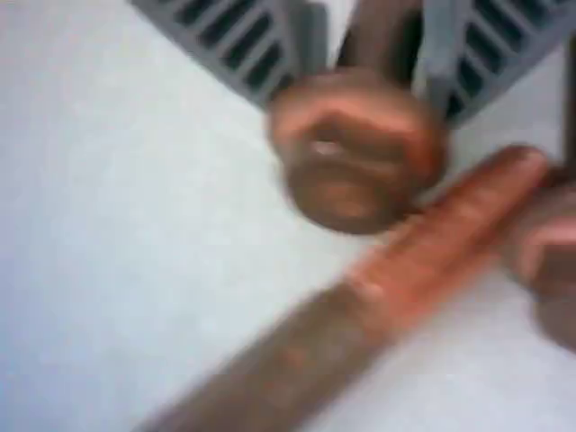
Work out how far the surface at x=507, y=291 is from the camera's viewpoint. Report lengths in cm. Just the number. 16.4
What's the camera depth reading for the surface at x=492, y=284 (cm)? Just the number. 16.1
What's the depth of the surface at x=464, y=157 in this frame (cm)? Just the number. 13.7
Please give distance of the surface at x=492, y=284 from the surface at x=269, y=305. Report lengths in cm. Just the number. 8.9
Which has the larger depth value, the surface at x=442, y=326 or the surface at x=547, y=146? surface at x=442, y=326
